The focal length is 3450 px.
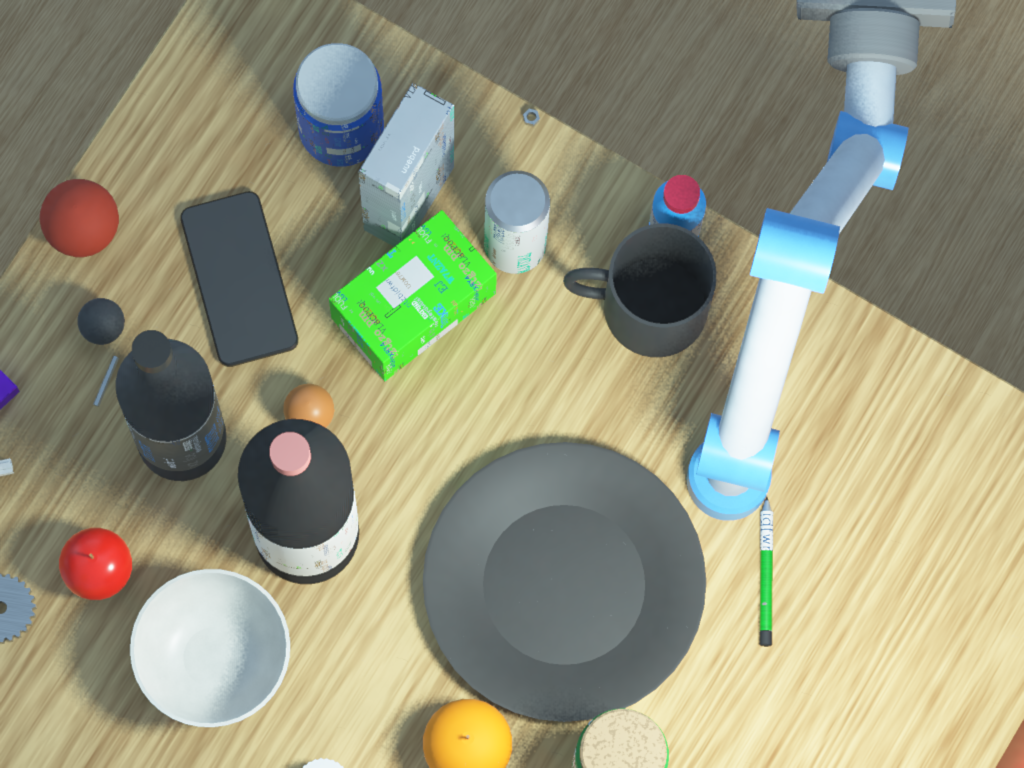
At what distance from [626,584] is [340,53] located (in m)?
0.502

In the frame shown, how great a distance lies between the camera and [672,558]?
2.880m

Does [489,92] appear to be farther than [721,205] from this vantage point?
No

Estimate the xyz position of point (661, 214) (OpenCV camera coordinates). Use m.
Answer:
(0.125, -0.141, 2.880)

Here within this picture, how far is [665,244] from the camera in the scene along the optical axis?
2907mm

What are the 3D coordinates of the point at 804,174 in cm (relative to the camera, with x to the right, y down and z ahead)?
(30.9, -22.2, 365.0)

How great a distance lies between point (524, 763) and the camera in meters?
2.850

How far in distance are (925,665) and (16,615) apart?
757 millimetres

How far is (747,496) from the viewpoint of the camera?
287.1 cm

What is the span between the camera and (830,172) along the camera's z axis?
272.0cm

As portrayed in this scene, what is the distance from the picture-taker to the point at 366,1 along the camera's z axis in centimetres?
368.8

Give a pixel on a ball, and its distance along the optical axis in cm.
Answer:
[79,218], 288.8 cm

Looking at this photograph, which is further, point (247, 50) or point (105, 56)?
point (105, 56)

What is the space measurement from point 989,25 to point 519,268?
95.8 centimetres

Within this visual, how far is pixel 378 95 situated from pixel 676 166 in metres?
0.826

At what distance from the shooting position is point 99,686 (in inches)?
112.60

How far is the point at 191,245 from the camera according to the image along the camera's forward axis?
2.943 metres

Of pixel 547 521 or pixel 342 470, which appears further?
pixel 547 521
